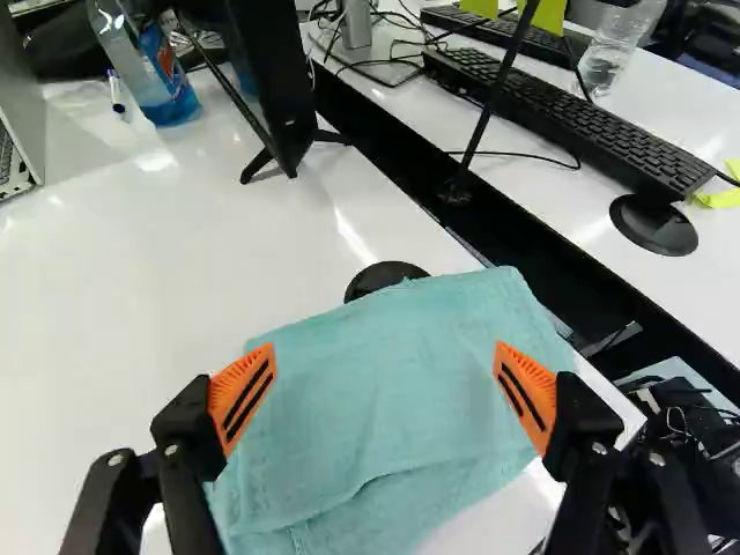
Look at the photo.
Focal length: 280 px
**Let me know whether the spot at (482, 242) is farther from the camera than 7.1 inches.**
yes

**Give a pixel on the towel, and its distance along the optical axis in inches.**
(382, 393), 7.2 inches

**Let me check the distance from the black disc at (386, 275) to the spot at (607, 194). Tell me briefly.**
Around 11.1 inches, point to point.

